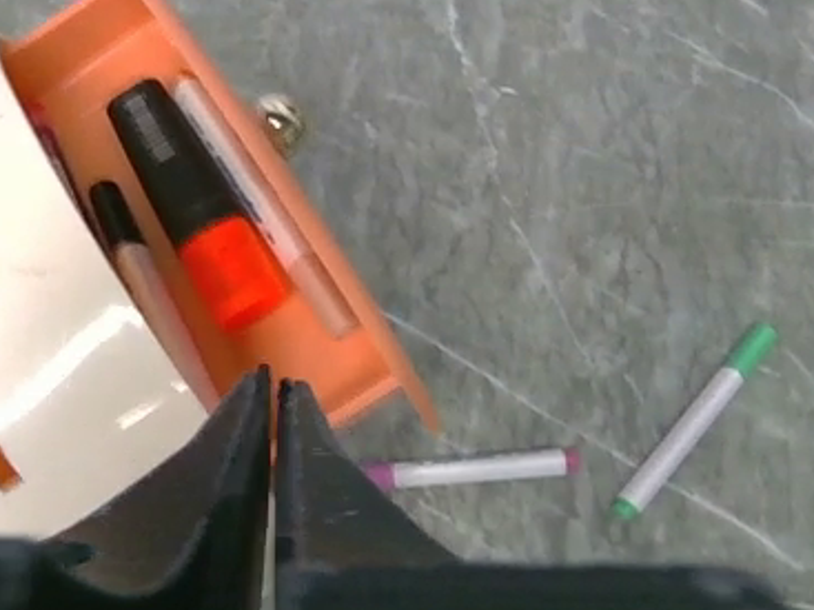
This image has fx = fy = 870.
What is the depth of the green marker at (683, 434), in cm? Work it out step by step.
Physical size ≈ 12.4 cm
Edges: (620, 515), (771, 326)
Size in the image = √((771 - 620)² + (515 - 326)²) = 242 px
Distance = focal length · physical size / size in the image = 870 · 12.4 / 242 = 44.6 cm
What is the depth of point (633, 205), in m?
0.480
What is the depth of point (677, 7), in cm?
51.5
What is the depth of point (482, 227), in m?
0.491
